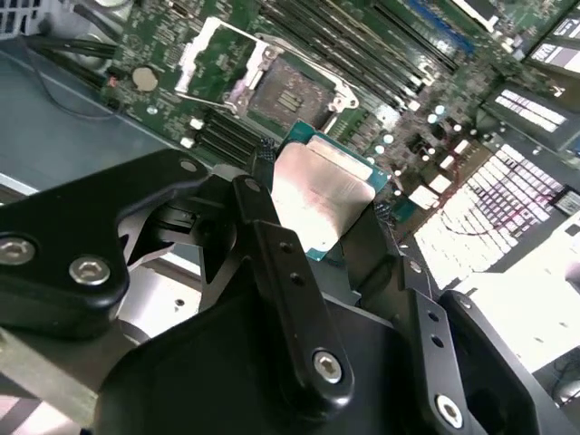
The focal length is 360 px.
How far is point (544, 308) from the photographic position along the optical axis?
476 millimetres

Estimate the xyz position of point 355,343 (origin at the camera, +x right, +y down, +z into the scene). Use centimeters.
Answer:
(1.5, 2.8, 7.9)

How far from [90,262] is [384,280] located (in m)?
0.089

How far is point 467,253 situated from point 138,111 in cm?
29.9

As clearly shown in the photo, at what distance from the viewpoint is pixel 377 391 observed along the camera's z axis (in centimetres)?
7.0

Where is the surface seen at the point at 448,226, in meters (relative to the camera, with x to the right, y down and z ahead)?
(0.137, 0.009, 0.307)

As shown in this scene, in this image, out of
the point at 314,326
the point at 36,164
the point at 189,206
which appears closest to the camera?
the point at 314,326

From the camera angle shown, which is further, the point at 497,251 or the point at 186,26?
the point at 186,26

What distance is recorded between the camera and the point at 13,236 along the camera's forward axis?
0.061m

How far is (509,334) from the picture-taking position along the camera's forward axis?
50.5cm

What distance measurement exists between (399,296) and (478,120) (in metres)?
0.280

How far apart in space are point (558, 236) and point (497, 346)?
152mm

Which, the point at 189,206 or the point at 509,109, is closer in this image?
the point at 189,206

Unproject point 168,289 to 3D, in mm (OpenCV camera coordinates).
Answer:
(-140, 86, 419)

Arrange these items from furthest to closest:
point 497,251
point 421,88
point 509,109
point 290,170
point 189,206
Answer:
1. point 421,88
2. point 509,109
3. point 497,251
4. point 290,170
5. point 189,206

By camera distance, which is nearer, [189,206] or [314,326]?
[314,326]

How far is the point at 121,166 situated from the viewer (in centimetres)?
9.2

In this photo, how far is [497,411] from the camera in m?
0.085

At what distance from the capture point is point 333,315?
83mm

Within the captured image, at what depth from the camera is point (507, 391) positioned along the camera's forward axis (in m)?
0.086

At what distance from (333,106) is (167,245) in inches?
9.72

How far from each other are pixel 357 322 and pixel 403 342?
0.039ft

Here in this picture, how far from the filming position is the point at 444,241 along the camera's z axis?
0.301 m
